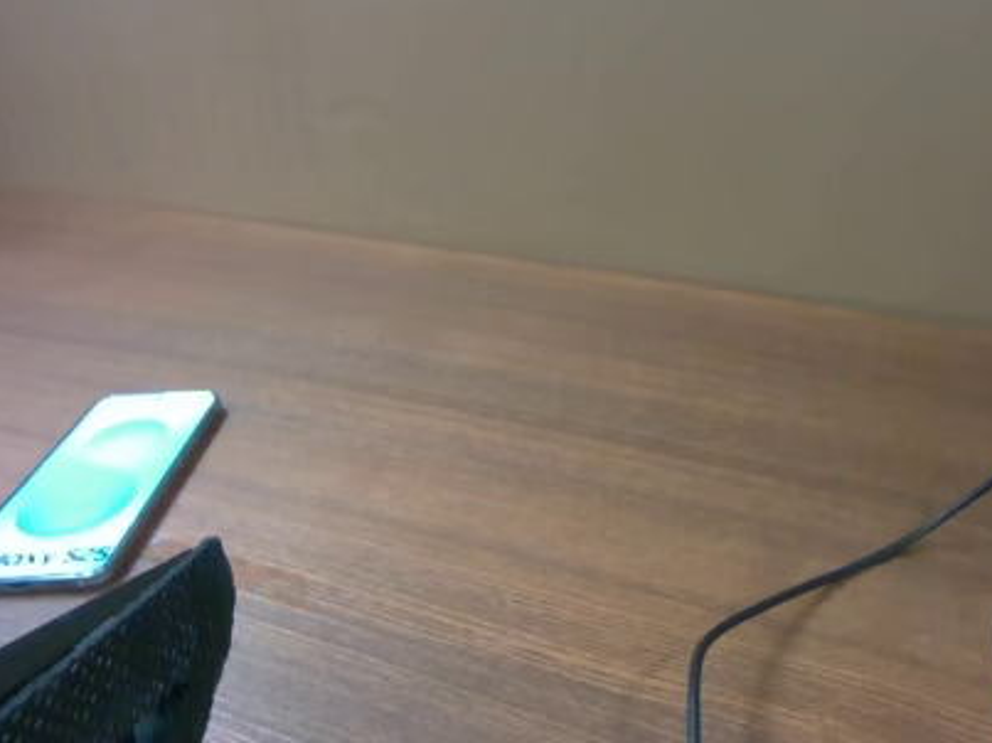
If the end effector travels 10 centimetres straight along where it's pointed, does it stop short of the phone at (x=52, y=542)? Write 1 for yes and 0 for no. 1
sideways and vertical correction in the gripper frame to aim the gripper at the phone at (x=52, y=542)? You'd move 251 millimetres to the left and 172 millimetres down.
